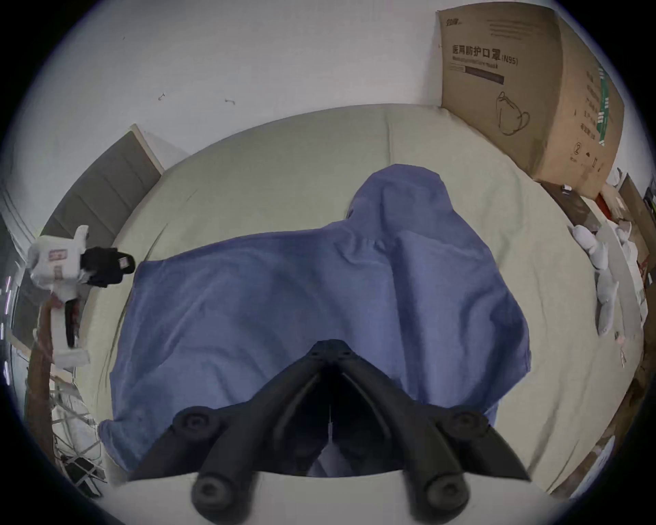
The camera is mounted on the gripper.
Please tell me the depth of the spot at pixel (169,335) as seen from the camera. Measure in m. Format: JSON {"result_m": 0.266}
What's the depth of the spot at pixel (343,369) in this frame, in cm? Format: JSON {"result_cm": 7.9}
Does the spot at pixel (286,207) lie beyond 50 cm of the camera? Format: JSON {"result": false}
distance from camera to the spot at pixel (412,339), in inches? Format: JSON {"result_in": 8.2}
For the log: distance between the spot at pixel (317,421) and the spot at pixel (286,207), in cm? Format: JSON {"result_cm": 36.8}
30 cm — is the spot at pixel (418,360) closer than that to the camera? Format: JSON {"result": true}
